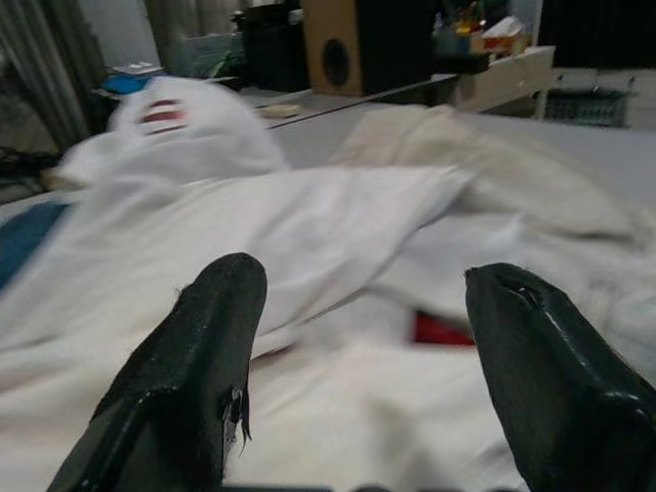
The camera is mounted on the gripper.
The surface at [464, 22] lies at a distance from the surface at [487, 200] of about 124.7 centimeters.
The surface at [224, 302] lies at a distance from the surface at [203, 334] of about 1.1 centimeters.
The surface at [315, 16] lies at a distance from the surface at [207, 152] of about 96.8 centimeters.
From where the picture was taken, the surface at [203, 334] is about 6.7 centimeters away.
The photo places the surface at [224, 302] at a depth of 7.8 centimeters.
Of the surface at [487, 200] and the surface at [590, 333], the more distant from the viewpoint is the surface at [487, 200].
The camera sees the surface at [207, 152] at a depth of 28.2 centimeters.
